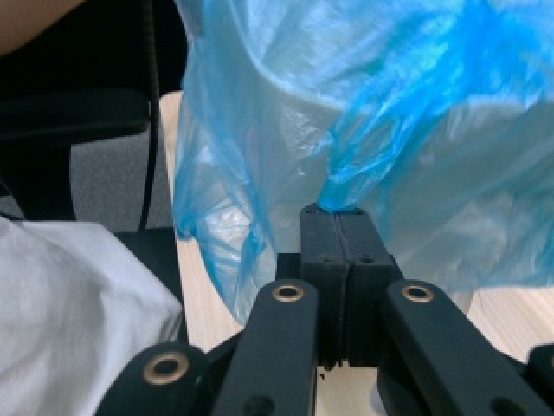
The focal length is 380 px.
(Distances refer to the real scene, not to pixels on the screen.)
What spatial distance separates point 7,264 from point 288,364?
337mm

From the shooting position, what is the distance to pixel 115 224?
122.4 cm

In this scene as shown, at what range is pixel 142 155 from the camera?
142.8cm

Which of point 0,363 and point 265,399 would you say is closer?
point 265,399

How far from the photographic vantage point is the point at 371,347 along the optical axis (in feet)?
0.279

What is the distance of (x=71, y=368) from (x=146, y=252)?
19.8cm

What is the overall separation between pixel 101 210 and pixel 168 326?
96.1 cm

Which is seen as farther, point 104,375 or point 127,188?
point 127,188

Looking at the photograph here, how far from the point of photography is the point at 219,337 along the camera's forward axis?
360mm

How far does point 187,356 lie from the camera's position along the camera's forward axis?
60 mm

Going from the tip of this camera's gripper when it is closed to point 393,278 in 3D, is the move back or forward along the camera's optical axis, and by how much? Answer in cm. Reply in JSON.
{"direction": "back", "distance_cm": 2.9}

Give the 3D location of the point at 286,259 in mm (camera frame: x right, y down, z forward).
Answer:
(3, 13, 99)

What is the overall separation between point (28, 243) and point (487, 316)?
1.468 ft

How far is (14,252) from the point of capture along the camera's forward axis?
0.328m

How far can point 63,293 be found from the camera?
348mm

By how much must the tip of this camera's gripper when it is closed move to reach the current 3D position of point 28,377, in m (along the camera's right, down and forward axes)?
(-0.195, 0.116, 0.170)

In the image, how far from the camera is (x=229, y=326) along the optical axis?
0.366 metres

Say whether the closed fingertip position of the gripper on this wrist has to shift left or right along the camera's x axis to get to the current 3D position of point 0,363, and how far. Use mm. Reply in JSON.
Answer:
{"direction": "left", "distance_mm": 203}

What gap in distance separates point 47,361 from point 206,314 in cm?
13.3

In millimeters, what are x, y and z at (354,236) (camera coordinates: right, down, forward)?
(20, 7, 95)

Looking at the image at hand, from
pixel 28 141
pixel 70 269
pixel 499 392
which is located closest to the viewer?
pixel 499 392

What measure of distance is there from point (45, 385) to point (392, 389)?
1.023ft

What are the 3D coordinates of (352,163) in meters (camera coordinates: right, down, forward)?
(0.024, -0.014, 0.118)

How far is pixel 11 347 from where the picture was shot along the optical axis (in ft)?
0.901

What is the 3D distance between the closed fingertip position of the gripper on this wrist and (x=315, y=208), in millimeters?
17

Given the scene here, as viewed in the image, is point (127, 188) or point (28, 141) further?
point (127, 188)

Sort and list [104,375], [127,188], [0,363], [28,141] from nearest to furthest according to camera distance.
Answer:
[0,363]
[104,375]
[28,141]
[127,188]
